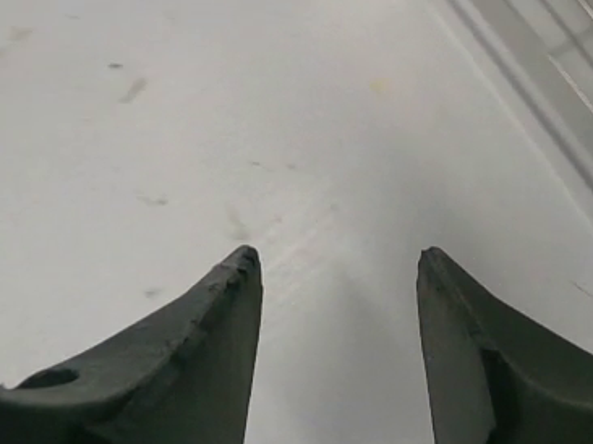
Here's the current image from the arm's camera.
<question>Could you estimate how far the spot at <449, 119> is from the camera, in m? Tell me briefly.</question>
<answer>The scene depth at the spot at <449, 119> is 0.290m.</answer>
<question>Out of the spot at <230, 371> and the spot at <334, 253>, which one is the farther away? Answer in a sentence.</question>
<answer>Of the spot at <230, 371> and the spot at <334, 253>, the one sitting further away is the spot at <334, 253>.</answer>
<question>Looking at this photo, would you say the spot at <132, 230> is nearer to the camera than the spot at <138, 375>? True or false?</question>
<answer>false</answer>
<question>What distance is the spot at <33, 237> from the camera at, in m? Answer in a sentence.</question>
<answer>The distance between the lens and the spot at <33, 237> is 0.310m.</answer>
